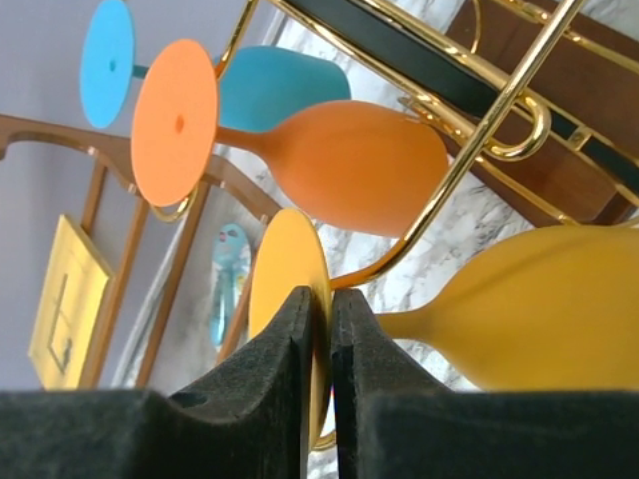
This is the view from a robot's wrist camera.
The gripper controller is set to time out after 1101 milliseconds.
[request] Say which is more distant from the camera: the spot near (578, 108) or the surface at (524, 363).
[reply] spot near (578, 108)
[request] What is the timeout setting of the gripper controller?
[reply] The gripper controller is set to time out after 1101 milliseconds.
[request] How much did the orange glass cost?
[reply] Its price cannot be determined.
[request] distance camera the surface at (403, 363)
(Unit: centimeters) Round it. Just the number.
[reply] 9
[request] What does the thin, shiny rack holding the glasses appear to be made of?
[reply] The rack appears to be made of gold-coloured metal.
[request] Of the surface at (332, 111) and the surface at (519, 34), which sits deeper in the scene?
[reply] surface at (519, 34)
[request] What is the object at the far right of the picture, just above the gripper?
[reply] The bowl of a yellow wine glass.
